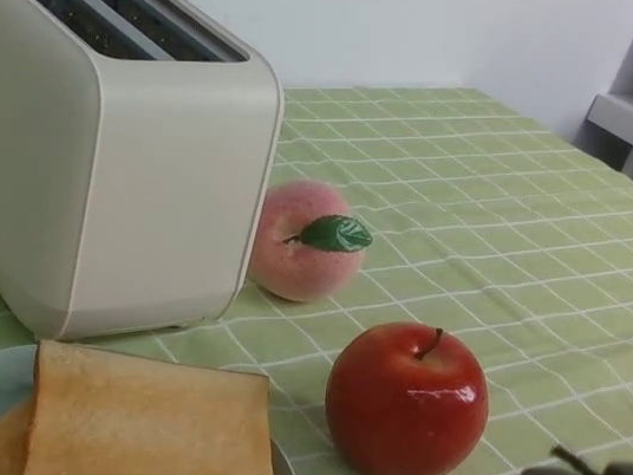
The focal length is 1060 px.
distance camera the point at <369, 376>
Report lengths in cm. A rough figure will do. about 52 cm
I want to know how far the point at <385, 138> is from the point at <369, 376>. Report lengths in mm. about 543 mm
